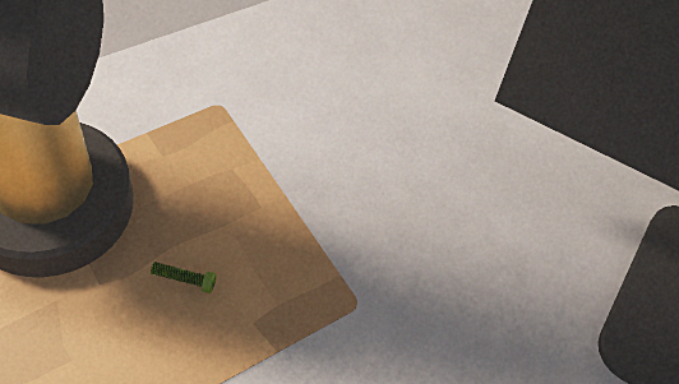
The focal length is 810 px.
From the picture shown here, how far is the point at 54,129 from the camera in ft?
1.682

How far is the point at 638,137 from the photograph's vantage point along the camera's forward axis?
53.1 cm

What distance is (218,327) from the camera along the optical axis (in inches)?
23.02

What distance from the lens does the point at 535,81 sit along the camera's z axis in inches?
21.35

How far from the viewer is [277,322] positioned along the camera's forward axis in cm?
59.1

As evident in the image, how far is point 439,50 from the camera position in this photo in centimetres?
76.2

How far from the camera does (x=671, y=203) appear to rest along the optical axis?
2.251 feet
